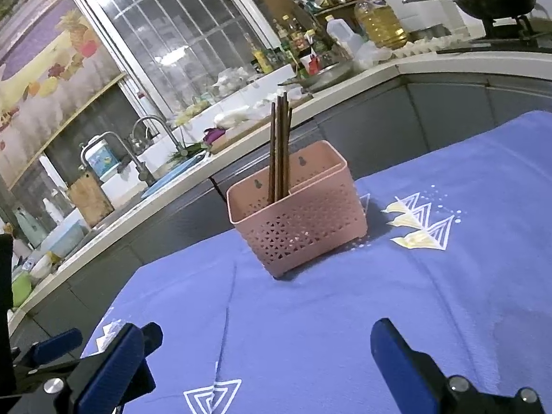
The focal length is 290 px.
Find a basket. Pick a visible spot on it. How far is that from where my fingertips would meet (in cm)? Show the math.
Where the fingertips would meet: at (259, 326), depth ≈ 12.9 cm
Basket: at (297, 216), depth ≈ 35.8 cm
Forward = object depth - fingertip depth = 35.8 - 12.9 = 22.9 cm
Right of the fingertips ≈ 4.9 cm
Down from the fingertips ≈ -7.5 cm
Straight-line distance = √(forward² + right² + down²) = √(22.9² + 4.9² + (-7.5)²) = 24.6 cm
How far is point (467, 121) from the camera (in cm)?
60.6
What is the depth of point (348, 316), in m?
0.294
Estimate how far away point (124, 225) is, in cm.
92.3
